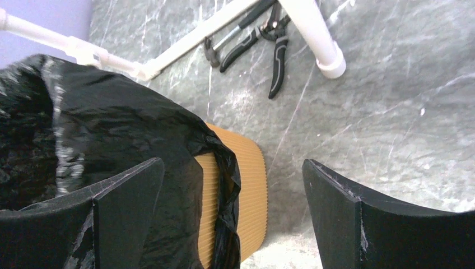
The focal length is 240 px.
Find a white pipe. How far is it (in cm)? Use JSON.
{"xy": [311, 33], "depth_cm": 25.1}
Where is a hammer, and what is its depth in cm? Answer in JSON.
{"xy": [212, 52], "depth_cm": 47.5}
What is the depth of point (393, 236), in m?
0.061
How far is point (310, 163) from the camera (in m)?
0.136
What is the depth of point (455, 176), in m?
0.274
